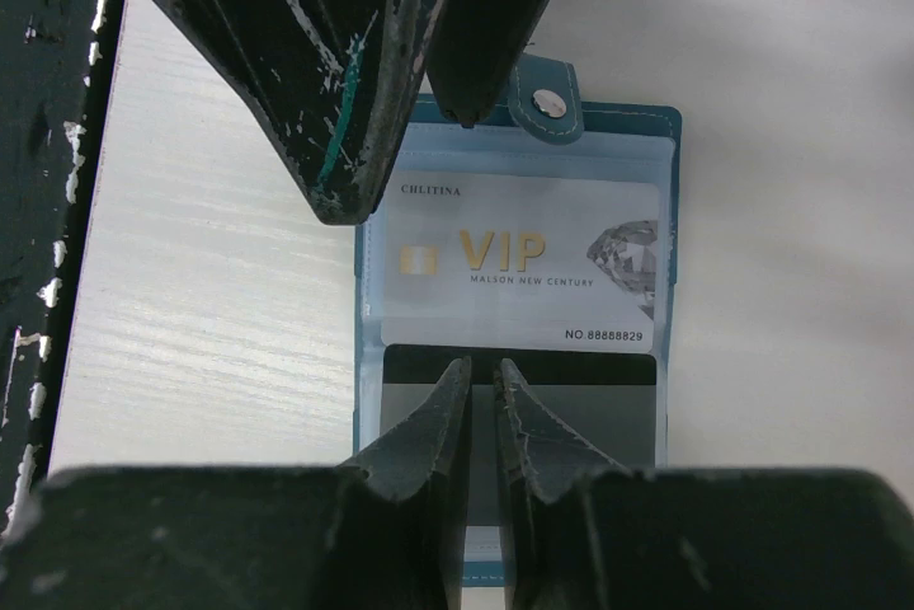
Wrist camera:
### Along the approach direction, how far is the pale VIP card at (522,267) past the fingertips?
0.03 m.

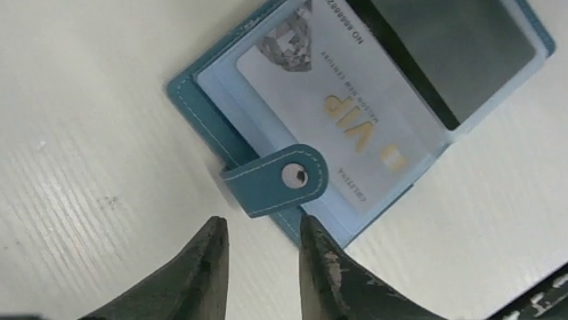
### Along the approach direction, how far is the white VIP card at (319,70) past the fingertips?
0.08 m.

